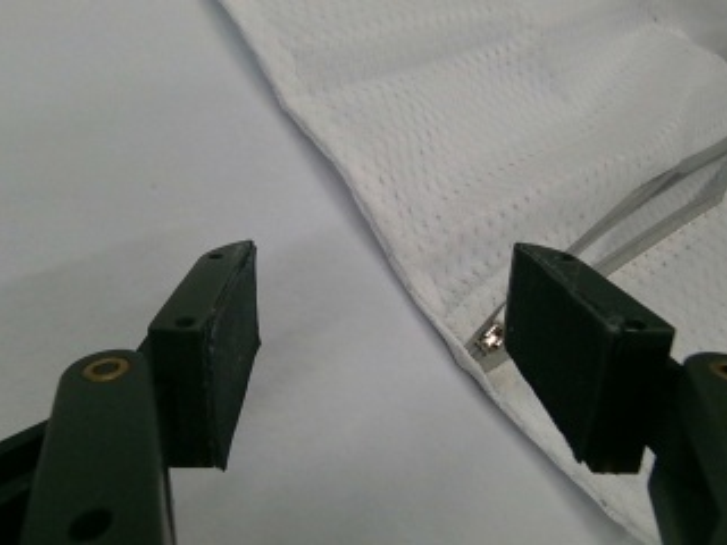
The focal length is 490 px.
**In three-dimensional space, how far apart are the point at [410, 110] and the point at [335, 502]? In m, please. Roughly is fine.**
0.15 m

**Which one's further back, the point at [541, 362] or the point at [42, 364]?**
the point at [42, 364]

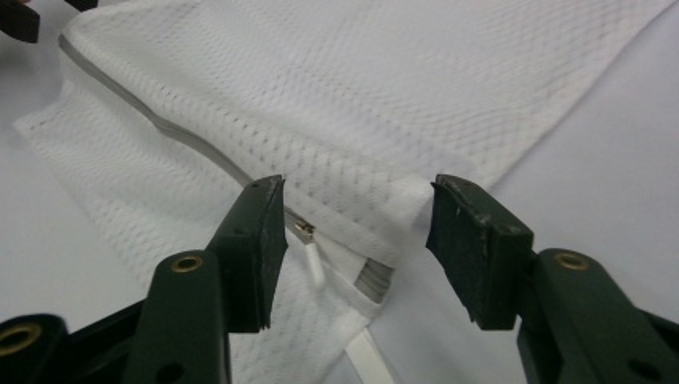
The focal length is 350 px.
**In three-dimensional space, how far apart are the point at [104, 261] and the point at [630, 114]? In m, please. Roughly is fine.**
0.27 m

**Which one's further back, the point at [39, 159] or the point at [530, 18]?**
the point at [39, 159]

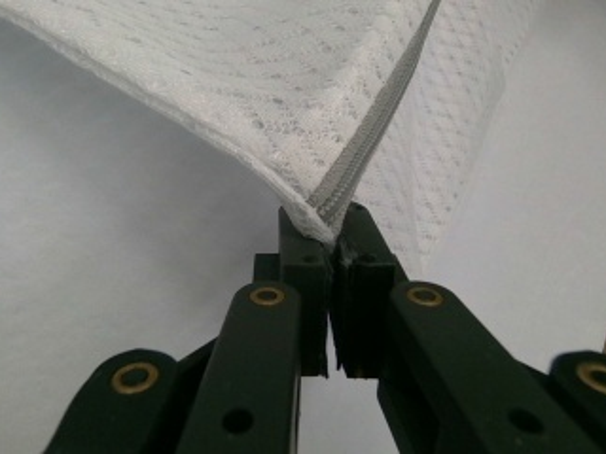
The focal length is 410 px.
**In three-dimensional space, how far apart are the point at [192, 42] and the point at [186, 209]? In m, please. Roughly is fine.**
0.05 m

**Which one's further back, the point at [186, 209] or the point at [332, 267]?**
the point at [186, 209]

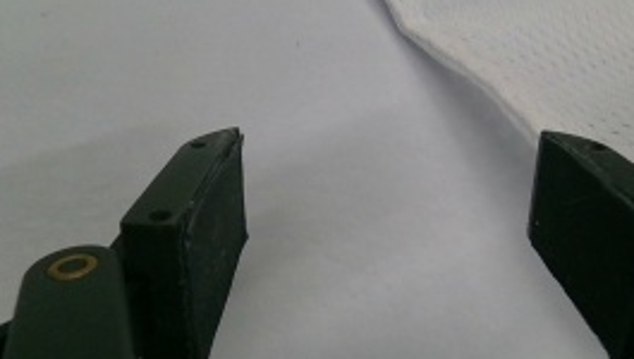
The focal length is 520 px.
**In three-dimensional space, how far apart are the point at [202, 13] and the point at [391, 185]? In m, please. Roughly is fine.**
0.08 m

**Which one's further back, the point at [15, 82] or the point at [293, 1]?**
the point at [293, 1]

